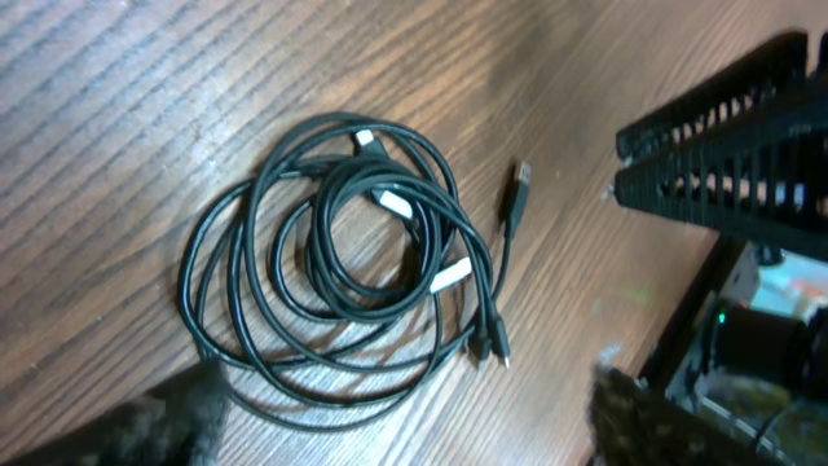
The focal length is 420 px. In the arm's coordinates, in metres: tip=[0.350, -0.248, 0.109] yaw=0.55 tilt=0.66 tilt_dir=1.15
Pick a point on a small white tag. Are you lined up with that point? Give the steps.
Small white tag: pixel (392, 201)
Where the gripper would land, going straight down: (278, 283)
Offset right in the picture ≈ 0.056 m
Offset up in the picture ≈ 0.037 m
Picture right, in the arm's axes = (cos(yaw), sin(yaw)) = (cos(0.55), sin(0.55)) = (0.853, 0.523)
Picture up, in the arm's axes = (-sin(yaw), cos(yaw)) = (-0.523, 0.853)
Move = offset right × picture right + offset up × picture up = 0.056 × (0.853, 0.523) + 0.037 × (-0.523, 0.853) = (0.028, 0.061) m
Goal = tip + move = (0.350, -0.248) + (0.028, 0.061) = (0.378, -0.187) m
Length of the move = √(0.028² + 0.061²) = 0.067 m
Lined up (within 0.02 m)? 0.067 ≥ 0.02, so no
